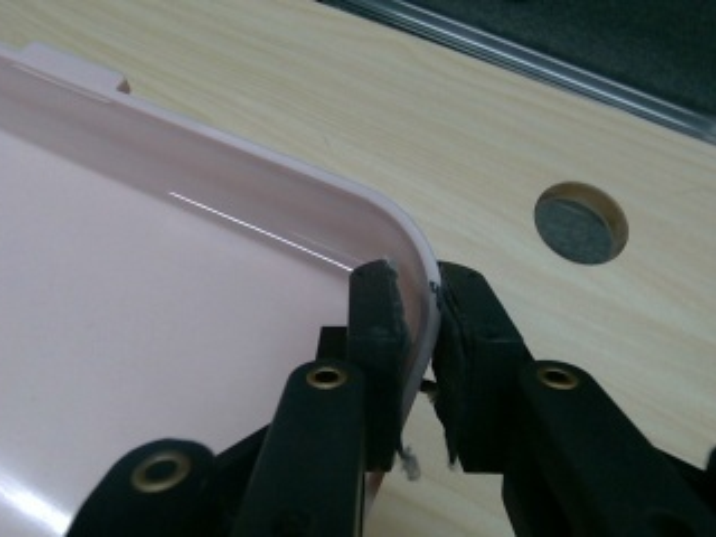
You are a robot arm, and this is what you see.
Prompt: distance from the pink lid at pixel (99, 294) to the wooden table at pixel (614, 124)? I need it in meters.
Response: 0.280 m

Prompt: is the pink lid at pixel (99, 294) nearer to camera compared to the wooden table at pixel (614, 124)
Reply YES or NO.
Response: YES

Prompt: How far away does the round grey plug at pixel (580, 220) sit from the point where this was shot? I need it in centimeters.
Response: 26.2 cm

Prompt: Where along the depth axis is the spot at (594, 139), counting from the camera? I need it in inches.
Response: 10.8 in

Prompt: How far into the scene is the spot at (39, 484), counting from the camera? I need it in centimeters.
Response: 14.3 cm

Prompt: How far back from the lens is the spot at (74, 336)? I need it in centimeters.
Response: 16.4 cm

